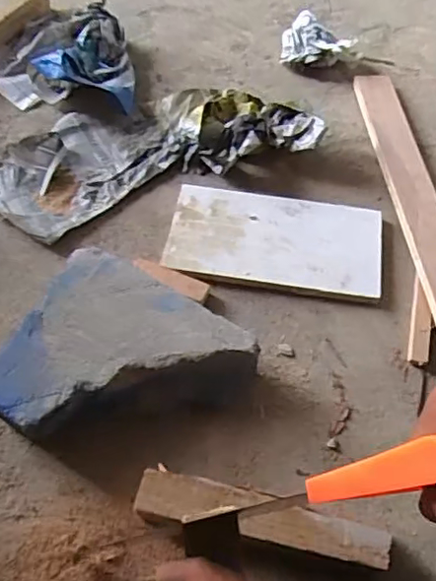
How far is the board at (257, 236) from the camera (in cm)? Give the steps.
Opposite edges: (168, 229), (382, 258)
True size ≈ 28.0 cm
Apparent size = sqrt((382 - 168)^2 + (258 - 229)^2) = 216 px
Focal length ≈ 570 px
Depth = focal length * true size / apparent size = 570 * 28.0 / 216 = 73.9 cm
